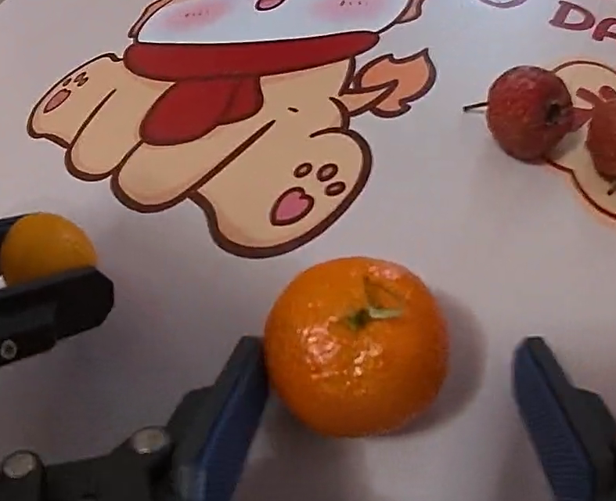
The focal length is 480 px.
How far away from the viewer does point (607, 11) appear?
7.90 inches

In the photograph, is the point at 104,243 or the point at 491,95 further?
the point at 104,243

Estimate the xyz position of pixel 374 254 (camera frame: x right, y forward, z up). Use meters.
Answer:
(0.021, 0.150, -0.001)

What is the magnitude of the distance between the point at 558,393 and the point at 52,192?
8.28 inches

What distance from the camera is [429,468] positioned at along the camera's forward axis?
0.114 metres

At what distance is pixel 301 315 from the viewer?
10.7 cm

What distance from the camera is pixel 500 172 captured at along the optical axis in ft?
0.516

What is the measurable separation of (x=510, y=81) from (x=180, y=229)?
128mm

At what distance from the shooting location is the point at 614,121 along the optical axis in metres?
0.129

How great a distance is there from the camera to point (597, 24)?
19.5cm

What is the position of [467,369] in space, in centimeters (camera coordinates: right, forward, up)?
(4.3, 12.5, -3.4)

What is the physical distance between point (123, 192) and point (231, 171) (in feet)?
0.158

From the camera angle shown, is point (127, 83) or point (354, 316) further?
point (127, 83)

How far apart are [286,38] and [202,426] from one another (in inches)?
7.68

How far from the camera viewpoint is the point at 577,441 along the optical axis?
7.0cm

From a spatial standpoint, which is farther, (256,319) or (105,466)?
(256,319)

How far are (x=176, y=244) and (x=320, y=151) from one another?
63mm

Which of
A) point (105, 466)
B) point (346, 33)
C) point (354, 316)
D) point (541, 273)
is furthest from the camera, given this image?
point (346, 33)

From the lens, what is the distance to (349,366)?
9.9 cm

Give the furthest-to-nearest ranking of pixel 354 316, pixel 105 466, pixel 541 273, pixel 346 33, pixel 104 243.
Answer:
pixel 346 33 → pixel 104 243 → pixel 541 273 → pixel 354 316 → pixel 105 466

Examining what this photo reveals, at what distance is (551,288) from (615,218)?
0.038 metres

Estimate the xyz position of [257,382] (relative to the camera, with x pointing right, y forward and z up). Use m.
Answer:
(-0.013, 0.109, -0.031)

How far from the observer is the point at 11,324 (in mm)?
101
